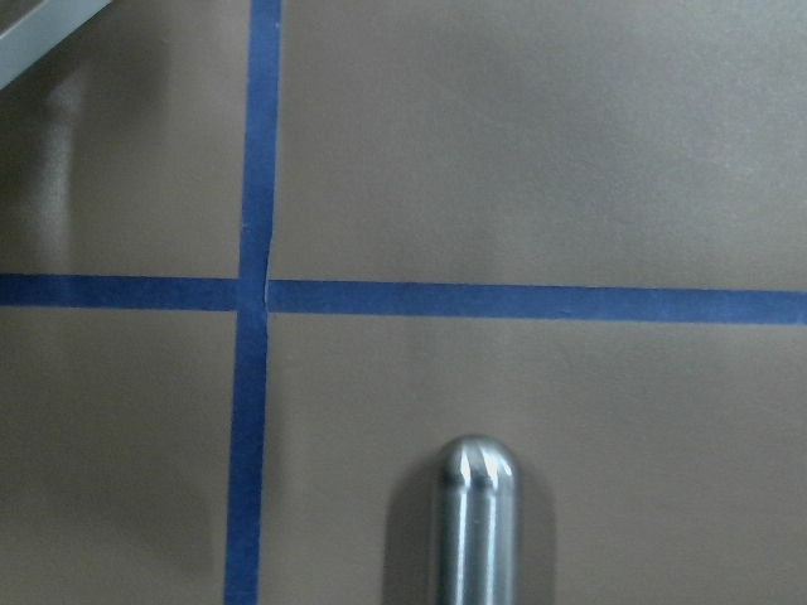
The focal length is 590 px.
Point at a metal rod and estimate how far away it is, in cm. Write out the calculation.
Position in the image: (474, 538)
Edges: (434, 519), (517, 522)
Apparent size = √((517 − 434)² + (522 − 519)²) = 83 px
True size ≈ 2.2 cm
Distance = focal length × true size / apparent size = 590 × 2.2 / 83 = 15.6 cm
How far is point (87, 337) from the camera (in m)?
0.174
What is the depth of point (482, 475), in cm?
15.1
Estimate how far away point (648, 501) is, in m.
0.165
